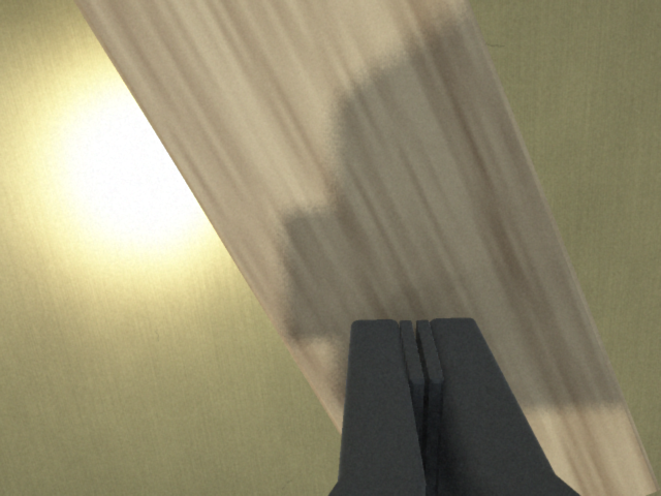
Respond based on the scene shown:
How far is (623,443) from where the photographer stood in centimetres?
10.6

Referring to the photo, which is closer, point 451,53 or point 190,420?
point 451,53

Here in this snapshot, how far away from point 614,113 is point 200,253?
105 millimetres

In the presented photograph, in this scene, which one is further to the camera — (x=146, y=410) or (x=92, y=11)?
(x=146, y=410)

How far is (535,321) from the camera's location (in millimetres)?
97

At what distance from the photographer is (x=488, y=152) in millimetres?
87

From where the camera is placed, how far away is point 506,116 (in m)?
0.09

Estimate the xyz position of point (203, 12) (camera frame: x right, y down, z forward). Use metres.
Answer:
(-0.016, -0.031, 0.079)

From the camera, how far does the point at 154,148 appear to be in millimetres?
143

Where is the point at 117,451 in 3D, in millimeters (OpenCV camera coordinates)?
(-61, 58, 174)

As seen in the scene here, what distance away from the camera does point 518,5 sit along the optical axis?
134 millimetres

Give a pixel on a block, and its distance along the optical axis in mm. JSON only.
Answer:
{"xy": [378, 195], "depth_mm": 88}

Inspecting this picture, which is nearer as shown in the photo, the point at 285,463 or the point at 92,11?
the point at 92,11

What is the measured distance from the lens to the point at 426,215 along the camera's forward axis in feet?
0.29

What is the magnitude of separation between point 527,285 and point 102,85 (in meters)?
0.10

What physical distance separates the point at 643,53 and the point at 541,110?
0.083 ft

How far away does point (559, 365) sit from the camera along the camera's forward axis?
0.10 m

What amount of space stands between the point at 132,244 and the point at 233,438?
63 millimetres
